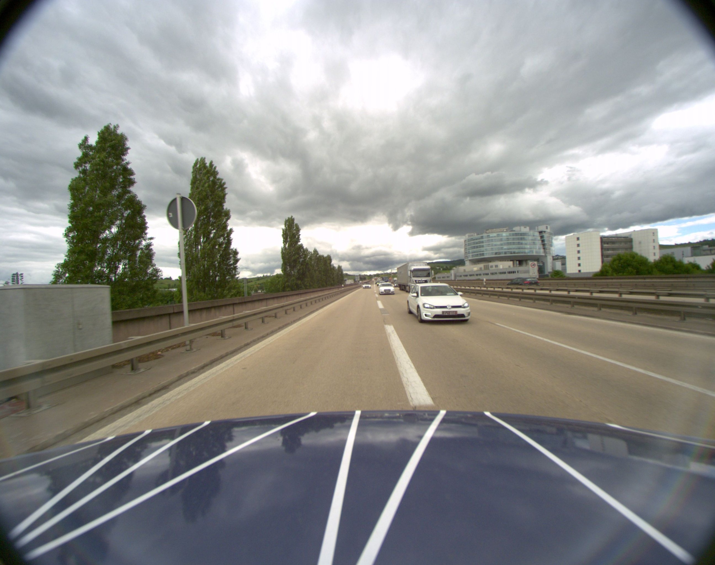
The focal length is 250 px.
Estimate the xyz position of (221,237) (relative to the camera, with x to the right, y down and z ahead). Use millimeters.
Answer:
(-13608, -4695, 24903)

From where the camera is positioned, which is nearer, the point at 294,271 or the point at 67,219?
the point at 67,219

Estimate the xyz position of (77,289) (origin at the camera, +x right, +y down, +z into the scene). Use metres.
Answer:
(-15.26, 0.25, 13.61)

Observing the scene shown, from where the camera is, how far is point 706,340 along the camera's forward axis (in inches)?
244

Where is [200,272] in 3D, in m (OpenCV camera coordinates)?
(-14.79, -1.24, 23.43)

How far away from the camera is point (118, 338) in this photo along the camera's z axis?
5116 mm

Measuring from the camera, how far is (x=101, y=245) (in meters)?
14.2

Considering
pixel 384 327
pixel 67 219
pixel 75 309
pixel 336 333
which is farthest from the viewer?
pixel 67 219

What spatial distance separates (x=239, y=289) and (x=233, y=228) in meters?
6.47

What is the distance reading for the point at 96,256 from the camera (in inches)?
556

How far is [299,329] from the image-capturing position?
369 inches

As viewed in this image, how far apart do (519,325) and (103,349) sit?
37.5ft

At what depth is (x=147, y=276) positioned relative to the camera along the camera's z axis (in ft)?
55.7

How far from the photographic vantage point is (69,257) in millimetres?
13470

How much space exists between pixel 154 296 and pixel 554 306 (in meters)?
24.9

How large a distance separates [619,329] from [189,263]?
100 feet

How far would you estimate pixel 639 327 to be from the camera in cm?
788

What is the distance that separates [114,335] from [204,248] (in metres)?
23.1

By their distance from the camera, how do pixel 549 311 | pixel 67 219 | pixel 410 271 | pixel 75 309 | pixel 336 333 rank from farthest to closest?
pixel 410 271 → pixel 67 219 → pixel 549 311 → pixel 336 333 → pixel 75 309

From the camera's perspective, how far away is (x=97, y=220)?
13954 mm

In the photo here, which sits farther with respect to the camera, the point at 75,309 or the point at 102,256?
the point at 102,256

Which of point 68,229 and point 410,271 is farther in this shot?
point 410,271

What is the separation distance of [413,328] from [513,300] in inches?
459
